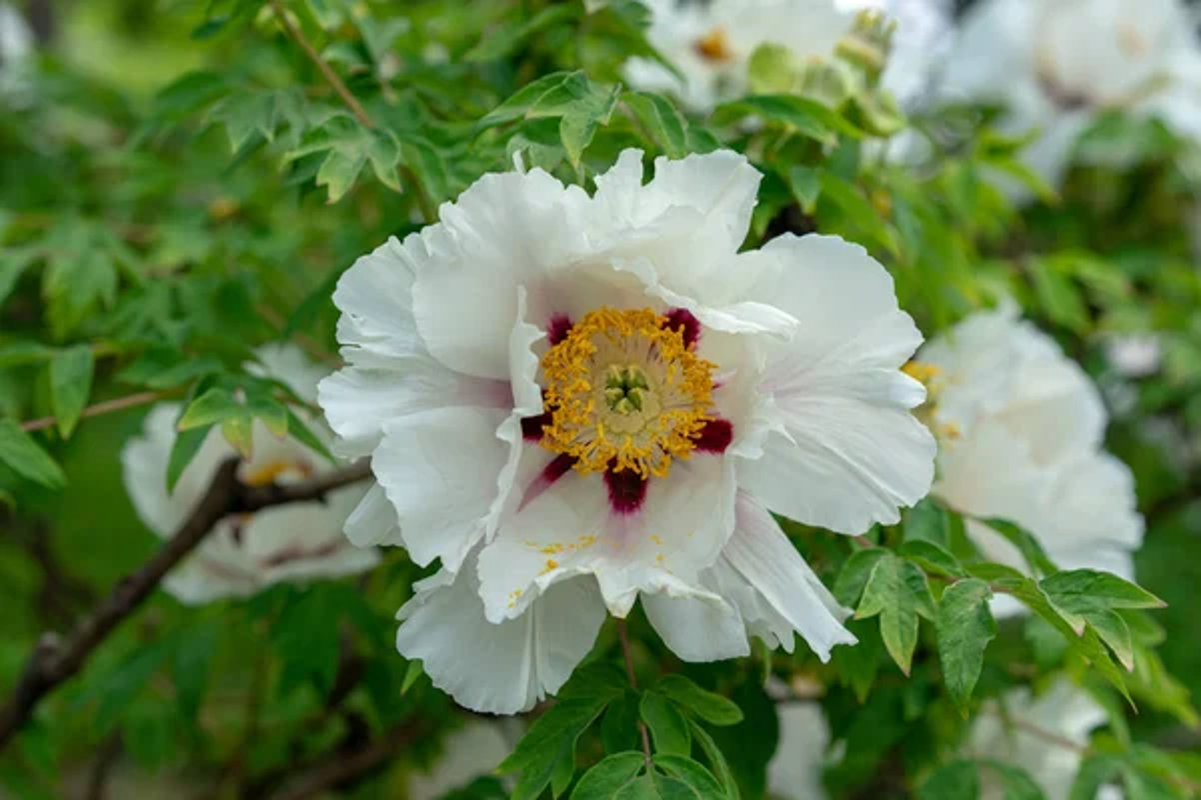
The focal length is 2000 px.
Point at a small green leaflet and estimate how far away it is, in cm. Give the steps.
Pixel: (963, 637)
Edge pixels: (959, 711), (969, 579)
Apparent size = √((969 - 959)² + (711 - 579)²) = 132 px
True size ≈ 3.5 cm
Distance from the camera = focal length × true size / apparent size = 2000 × 3.5 / 132 = 53.0 cm
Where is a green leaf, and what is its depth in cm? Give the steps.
Pixel: (791, 115)
Edge pixels: (717, 107), (861, 131)
Apparent size = √((861 - 717)² + (131 - 107)²) = 146 px
True size ≈ 4.4 cm
Distance from the camera = focal length × true size / apparent size = 2000 × 4.4 / 146 = 60.3 cm
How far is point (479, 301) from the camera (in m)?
0.540
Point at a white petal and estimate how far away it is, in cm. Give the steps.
Pixel: (613, 539)
Edge pixels: (481, 573), (731, 509)
Apparent size = √((731 - 481)² + (573 - 509)²) = 258 px
True size ≈ 7.0 cm
Distance from the camera = focal length × true size / apparent size = 2000 × 7.0 / 258 = 54.3 cm
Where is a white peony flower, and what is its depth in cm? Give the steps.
Pixel: (621, 421)
Edge pixels: (345, 451), (909, 379)
Apparent size = √((909 - 345)² + (451 - 379)²) = 569 px
True size ≈ 15.4 cm
Distance from the camera = focal length × true size / apparent size = 2000 × 15.4 / 569 = 54.1 cm
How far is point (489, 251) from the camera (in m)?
0.536
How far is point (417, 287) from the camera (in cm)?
53.2
